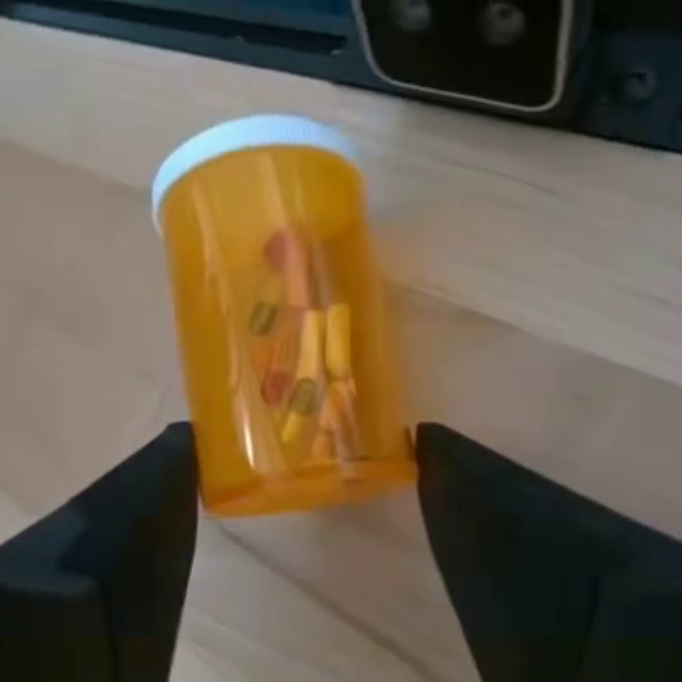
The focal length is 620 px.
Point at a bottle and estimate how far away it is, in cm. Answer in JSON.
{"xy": [294, 391], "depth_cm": 9.7}
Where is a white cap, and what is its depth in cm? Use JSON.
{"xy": [269, 129], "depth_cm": 10.8}
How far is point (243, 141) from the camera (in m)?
0.107
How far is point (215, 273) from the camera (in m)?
0.106
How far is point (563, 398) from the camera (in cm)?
11.3
